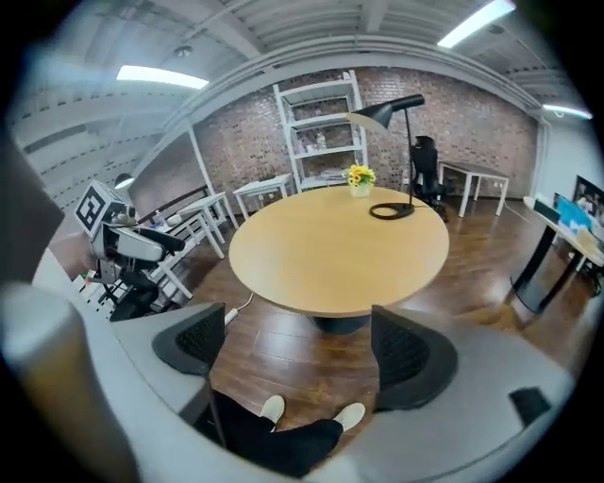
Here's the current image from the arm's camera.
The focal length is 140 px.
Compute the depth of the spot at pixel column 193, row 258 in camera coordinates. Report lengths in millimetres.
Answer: 2370 millimetres.
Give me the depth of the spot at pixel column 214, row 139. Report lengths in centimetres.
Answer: 268.8 centimetres.
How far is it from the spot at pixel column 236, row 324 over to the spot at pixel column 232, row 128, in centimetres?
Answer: 365.8 centimetres.
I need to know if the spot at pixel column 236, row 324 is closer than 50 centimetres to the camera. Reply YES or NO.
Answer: NO.
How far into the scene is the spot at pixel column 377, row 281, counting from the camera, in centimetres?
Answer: 34.7 centimetres.
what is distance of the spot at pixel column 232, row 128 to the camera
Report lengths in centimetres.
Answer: 251.4 centimetres.
